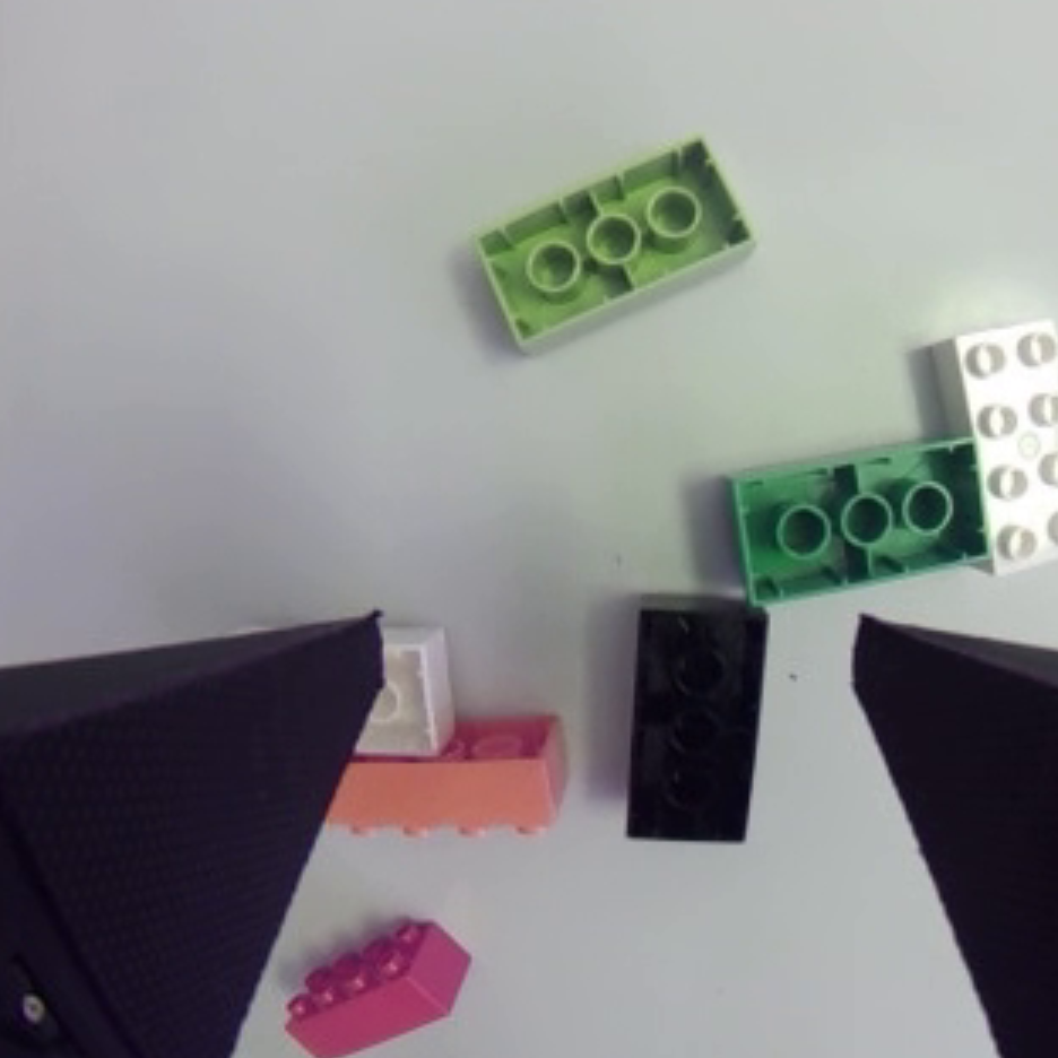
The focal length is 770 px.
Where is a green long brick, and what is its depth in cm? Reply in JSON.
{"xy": [645, 228], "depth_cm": 18.9}
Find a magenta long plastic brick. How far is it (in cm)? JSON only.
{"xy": [381, 988], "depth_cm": 17.6}
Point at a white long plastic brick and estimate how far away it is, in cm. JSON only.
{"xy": [1002, 364], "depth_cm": 17.9}
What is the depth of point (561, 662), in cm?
20.5
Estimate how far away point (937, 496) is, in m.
0.180
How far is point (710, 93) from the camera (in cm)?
20.3
